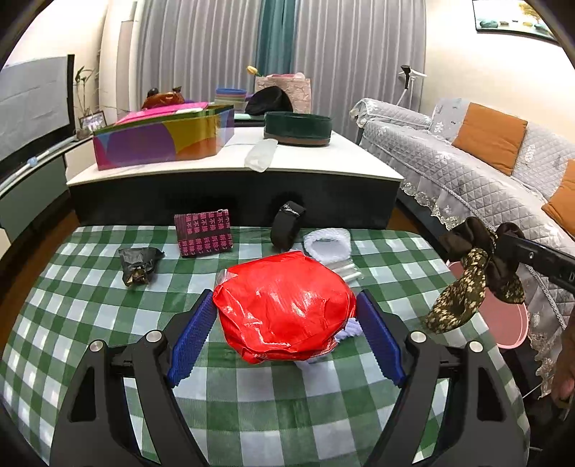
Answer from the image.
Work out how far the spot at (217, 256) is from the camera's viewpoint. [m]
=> About 0.28m from the camera.
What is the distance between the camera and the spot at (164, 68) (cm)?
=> About 139cm.
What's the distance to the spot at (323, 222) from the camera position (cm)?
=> About 34cm.
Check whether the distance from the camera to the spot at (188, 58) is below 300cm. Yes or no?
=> Yes.
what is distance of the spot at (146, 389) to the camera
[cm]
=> The spot at (146, 389) sits about 4cm away.
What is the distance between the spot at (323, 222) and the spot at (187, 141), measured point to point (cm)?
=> That's roughly 24cm.
